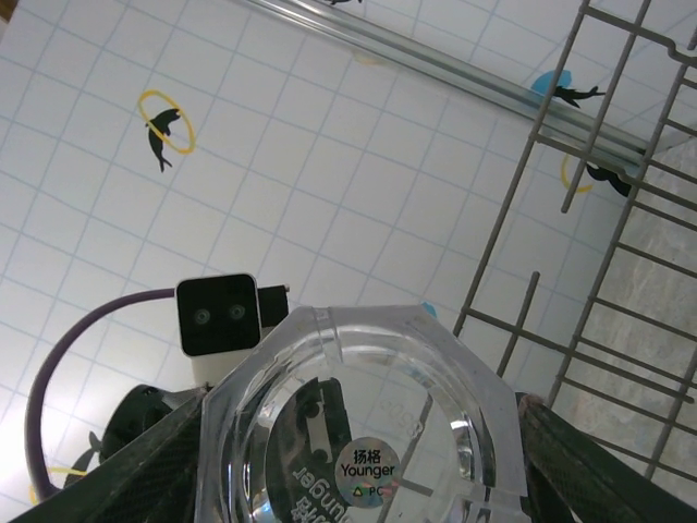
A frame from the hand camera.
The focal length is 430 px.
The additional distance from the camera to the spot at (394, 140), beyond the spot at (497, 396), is 55.4 centimetres.
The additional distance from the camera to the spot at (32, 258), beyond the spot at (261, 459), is 53.6 centimetres.
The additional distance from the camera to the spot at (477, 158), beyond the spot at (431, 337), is 54.1 centimetres.
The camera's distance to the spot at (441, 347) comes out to 10.6 centimetres.
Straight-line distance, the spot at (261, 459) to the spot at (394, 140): 60.4 centimetres.
